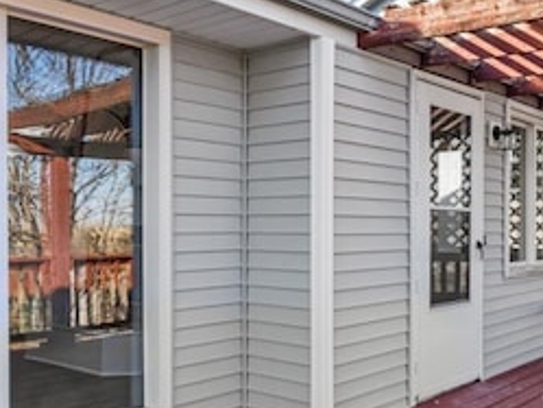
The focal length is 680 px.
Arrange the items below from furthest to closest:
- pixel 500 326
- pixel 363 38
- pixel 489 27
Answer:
pixel 500 326 → pixel 363 38 → pixel 489 27

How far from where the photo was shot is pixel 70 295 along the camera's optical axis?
3446mm

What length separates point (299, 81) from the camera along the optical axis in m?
3.75

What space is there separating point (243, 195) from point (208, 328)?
30.9 inches

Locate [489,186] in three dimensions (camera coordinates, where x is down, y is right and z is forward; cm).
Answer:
(-14, 161, 480)

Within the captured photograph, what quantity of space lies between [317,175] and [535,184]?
103 inches

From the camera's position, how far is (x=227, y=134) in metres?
3.98

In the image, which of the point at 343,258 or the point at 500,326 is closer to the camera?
the point at 343,258

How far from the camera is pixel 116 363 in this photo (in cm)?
358

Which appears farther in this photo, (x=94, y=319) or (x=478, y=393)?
(x=478, y=393)

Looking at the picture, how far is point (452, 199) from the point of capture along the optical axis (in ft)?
14.8

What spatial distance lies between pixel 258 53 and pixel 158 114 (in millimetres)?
726

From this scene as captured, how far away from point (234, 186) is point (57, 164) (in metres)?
0.97

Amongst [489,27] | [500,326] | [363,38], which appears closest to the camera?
[489,27]

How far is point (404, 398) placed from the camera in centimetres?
406

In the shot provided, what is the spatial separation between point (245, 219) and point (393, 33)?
4.39ft

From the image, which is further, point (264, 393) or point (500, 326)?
point (500, 326)

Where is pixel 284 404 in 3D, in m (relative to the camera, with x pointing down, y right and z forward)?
(1.12, 0.09, 3.74)

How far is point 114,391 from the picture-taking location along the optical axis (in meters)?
3.55

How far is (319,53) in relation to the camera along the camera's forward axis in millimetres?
3668

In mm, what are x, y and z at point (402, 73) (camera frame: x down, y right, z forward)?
(-802, 818, 4139)

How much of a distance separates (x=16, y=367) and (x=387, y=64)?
251 cm

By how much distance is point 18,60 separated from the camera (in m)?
3.30
